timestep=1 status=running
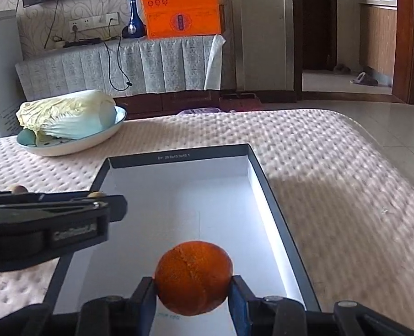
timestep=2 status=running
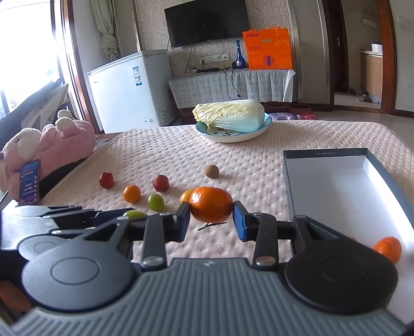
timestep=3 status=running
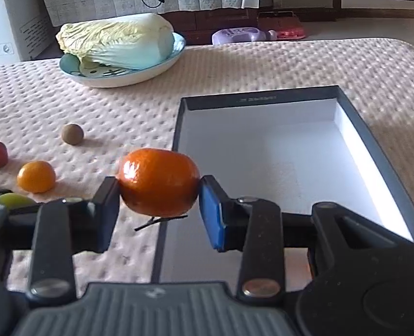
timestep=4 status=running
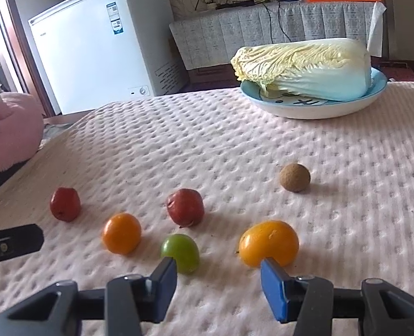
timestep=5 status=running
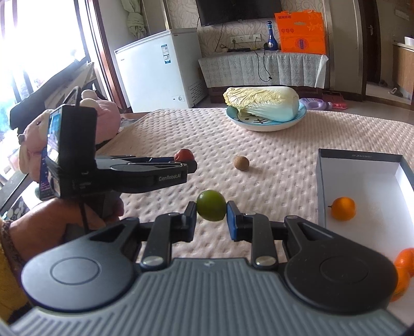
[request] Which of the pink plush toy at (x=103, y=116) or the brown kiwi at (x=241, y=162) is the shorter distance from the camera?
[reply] brown kiwi
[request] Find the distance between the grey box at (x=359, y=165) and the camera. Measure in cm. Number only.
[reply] 24.2
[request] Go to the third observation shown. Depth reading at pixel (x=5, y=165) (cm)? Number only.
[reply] 36.4
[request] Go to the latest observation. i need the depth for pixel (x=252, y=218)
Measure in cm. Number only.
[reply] 9.4
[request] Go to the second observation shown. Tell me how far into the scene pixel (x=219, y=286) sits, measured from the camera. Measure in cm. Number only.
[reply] 4.5
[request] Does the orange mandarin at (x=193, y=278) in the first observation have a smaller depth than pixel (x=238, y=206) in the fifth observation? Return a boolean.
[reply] True
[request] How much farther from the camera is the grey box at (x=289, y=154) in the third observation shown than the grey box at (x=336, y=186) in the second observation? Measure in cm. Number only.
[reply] 8.4
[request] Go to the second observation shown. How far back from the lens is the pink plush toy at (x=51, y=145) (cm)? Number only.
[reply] 41.6
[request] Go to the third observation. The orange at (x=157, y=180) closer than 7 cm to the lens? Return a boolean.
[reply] False
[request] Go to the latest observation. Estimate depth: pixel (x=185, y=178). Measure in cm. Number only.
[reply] 20.1
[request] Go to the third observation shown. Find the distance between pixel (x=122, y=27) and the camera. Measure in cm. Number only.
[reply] 48.3
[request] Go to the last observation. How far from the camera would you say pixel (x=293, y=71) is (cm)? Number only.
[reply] 143.6
